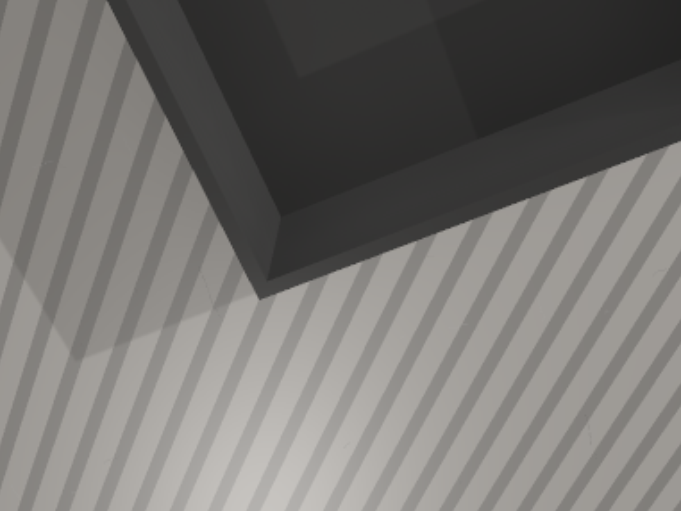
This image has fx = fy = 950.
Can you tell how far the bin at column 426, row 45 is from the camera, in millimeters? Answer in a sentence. In this image, the depth of the bin at column 426, row 45 is roughly 319 mm.
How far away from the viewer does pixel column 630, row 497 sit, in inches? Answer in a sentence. The camera sees pixel column 630, row 497 at a depth of 15.4 in.
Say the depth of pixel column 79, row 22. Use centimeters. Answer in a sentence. From where the picture was taken, pixel column 79, row 22 is about 32.2 cm away.
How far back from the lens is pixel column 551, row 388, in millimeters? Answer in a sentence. The camera sees pixel column 551, row 388 at a depth of 372 mm.
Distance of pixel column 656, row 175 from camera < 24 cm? no
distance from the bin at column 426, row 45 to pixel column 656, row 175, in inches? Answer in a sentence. As the crow flies, the bin at column 426, row 45 to pixel column 656, row 175 is 3.7 in.
